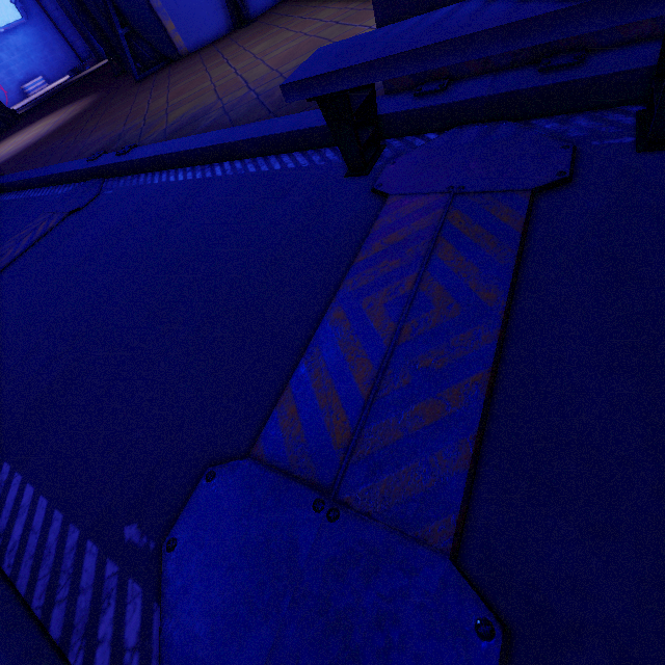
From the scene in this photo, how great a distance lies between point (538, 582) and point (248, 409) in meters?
1.12

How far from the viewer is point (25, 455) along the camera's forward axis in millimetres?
1755

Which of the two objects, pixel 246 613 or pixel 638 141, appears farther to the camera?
pixel 638 141

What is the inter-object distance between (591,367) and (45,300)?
377cm

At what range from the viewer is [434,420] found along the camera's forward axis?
1.14 m

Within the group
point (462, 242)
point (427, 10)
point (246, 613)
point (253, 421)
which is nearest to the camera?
point (246, 613)

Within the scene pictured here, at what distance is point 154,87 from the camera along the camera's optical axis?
7656mm

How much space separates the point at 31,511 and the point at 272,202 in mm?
2292

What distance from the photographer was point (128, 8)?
844 centimetres

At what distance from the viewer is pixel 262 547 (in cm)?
108

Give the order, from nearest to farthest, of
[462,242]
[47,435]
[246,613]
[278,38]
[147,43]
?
1. [246,613]
2. [462,242]
3. [47,435]
4. [278,38]
5. [147,43]

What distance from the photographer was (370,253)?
1780 mm

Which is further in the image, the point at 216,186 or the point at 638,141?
the point at 216,186

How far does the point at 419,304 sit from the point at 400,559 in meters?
0.94

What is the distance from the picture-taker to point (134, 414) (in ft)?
5.49

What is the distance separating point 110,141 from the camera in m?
5.52

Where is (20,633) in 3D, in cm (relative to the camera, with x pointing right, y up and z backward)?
(-108, -104, -115)

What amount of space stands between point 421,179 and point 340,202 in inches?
21.1

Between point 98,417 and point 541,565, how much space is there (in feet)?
6.53

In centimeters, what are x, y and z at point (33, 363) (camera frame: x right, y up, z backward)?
(-206, -21, -229)

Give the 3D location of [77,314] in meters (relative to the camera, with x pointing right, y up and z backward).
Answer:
(-1.93, 0.14, -2.51)

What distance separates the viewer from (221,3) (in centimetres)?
877
